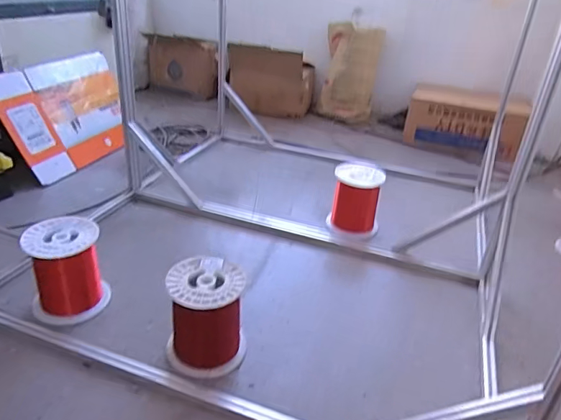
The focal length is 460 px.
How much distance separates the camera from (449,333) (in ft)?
4.459

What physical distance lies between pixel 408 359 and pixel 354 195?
685mm

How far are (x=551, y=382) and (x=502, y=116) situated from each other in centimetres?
154.9

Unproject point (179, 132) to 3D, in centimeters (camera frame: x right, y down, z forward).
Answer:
(-56.8, -43.5, 256.9)

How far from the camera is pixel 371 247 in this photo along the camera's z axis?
5.893 feet

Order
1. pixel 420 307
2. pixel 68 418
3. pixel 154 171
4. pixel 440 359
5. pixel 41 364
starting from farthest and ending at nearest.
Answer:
pixel 154 171
pixel 420 307
pixel 440 359
pixel 41 364
pixel 68 418

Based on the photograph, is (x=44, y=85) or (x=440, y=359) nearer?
(x=440, y=359)

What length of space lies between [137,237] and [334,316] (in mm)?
842

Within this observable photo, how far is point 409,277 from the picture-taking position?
162.0 cm

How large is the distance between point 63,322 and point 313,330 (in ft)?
2.347

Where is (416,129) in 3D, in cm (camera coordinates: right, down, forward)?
(78.3, -46.3, 264.0)

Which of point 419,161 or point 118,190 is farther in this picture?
point 419,161

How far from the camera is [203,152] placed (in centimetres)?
228.2

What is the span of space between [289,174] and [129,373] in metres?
1.241

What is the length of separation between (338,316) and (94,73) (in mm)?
1704

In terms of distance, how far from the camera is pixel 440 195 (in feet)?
5.696

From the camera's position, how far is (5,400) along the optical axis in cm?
104.6

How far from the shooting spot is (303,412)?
1.090 m

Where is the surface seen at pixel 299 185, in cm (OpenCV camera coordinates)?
(8.6, -10.9, 207.2)

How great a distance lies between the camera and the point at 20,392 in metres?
1.062

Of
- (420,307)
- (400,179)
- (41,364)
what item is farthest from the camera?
(400,179)

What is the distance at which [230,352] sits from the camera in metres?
1.183

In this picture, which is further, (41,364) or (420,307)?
(420,307)
